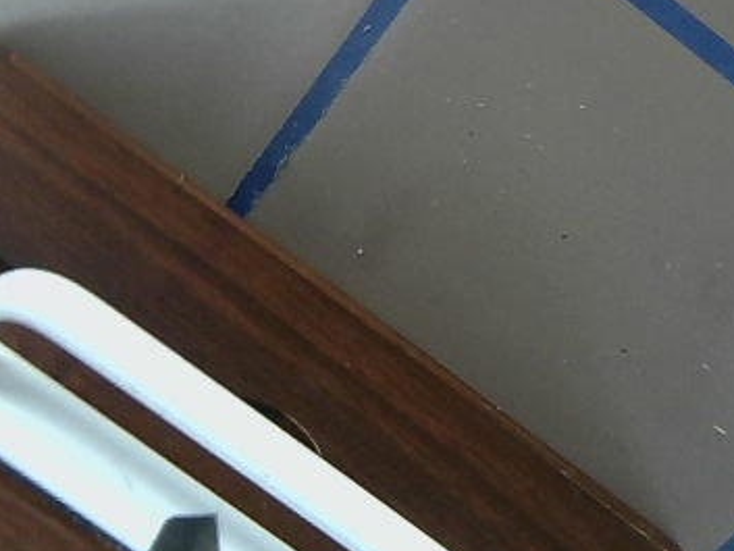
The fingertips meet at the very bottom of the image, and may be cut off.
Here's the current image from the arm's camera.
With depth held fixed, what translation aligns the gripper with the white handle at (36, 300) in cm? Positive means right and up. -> (-9.9, 2.7)
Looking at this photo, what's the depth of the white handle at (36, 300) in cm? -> 20.9
